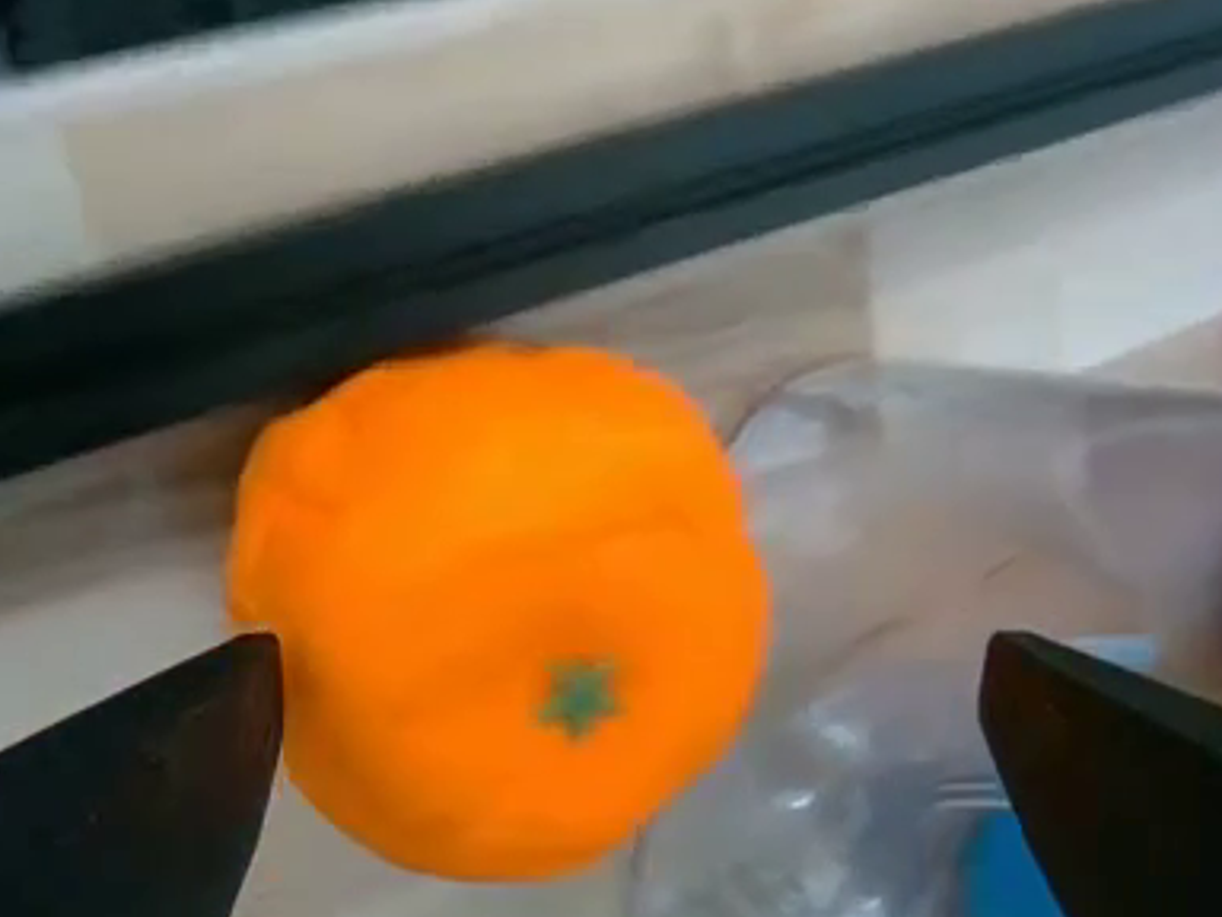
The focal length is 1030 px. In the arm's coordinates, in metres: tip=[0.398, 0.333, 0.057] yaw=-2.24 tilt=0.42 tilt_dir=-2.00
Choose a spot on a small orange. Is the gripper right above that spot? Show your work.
Small orange: pixel (498, 574)
Spot straight below the gripper: (606, 642)
Gap right in the picture: about -0.012 m
Gap up in the picture: about 0.009 m
Picture right, in the arm's axes = (cos(yaw), sin(yaw)) = (cos(-2.24), sin(-2.24)) = (-0.620, -0.784)
Picture up, in the arm's axes = (-sin(yaw), cos(yaw)) = (0.784, -0.620)
Move = gap right * picture right + gap up * picture up = -0.012 * (-0.620, -0.784) + 0.009 * (0.784, -0.620) = (0.014, 0.004) m
Goal = tip + move = (0.398, 0.333) + (0.014, 0.004) = (0.412, 0.337) m
Length of the move = sqrt(0.014^2 + 0.004^2) = 0.015 m
Lined up (within 0.02 m)? 0.015 < 0.02, so yes
